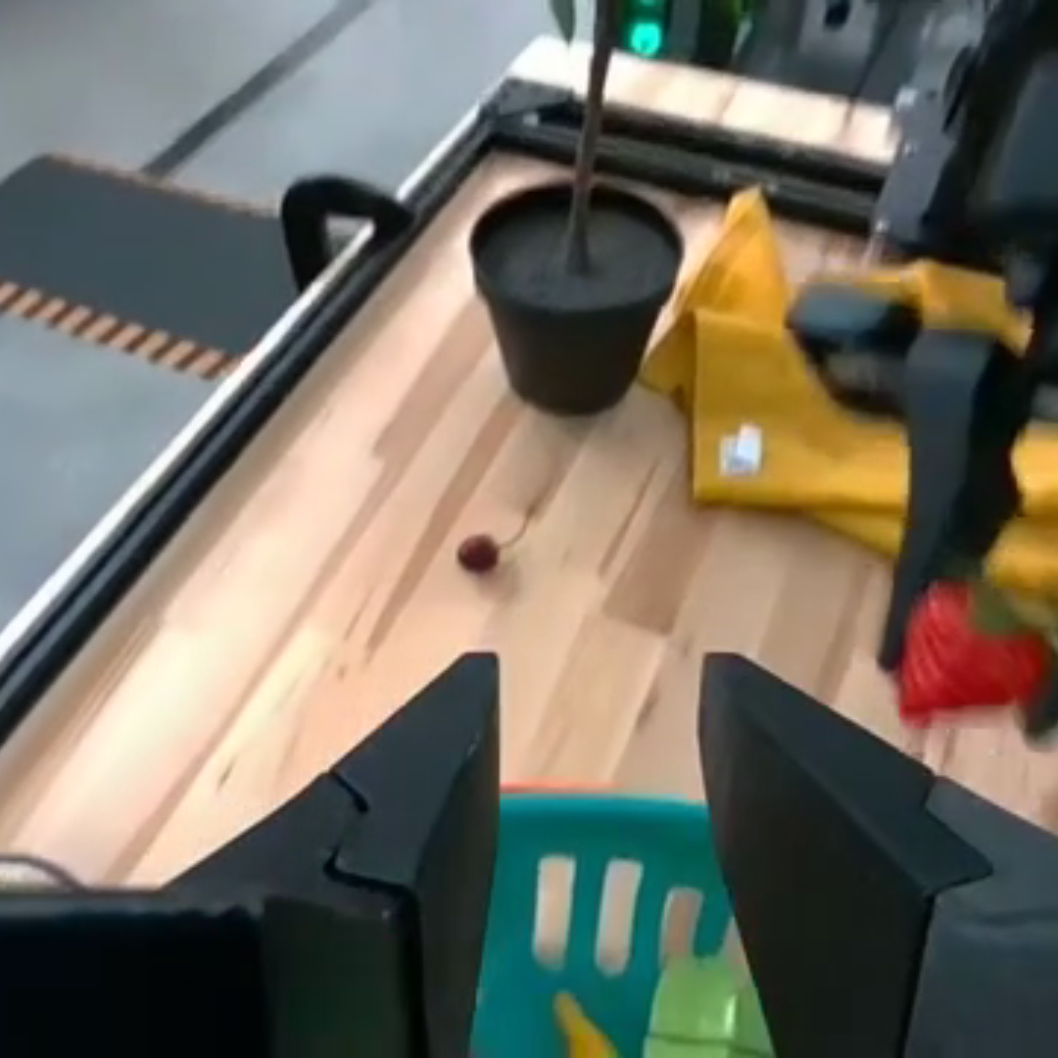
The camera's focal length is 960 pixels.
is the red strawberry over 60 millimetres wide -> No.
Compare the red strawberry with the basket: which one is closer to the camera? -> The red strawberry.
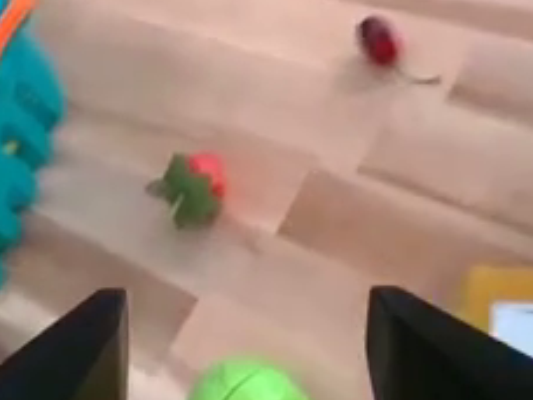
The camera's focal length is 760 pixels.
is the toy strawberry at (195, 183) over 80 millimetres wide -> No.
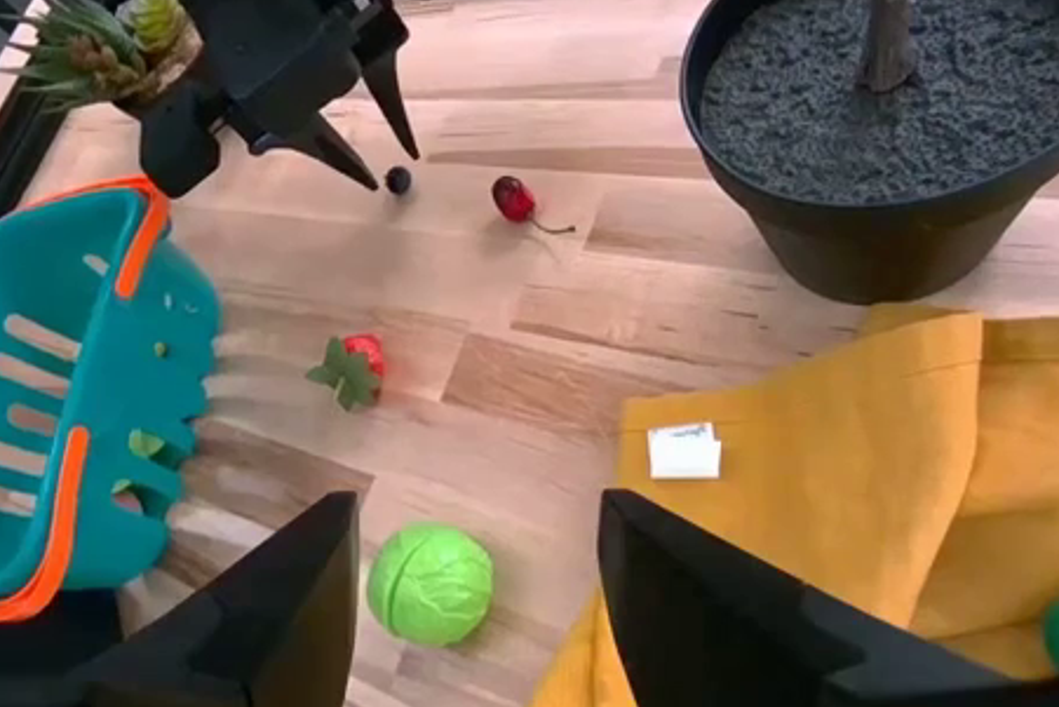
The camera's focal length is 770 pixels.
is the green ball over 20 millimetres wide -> Yes.
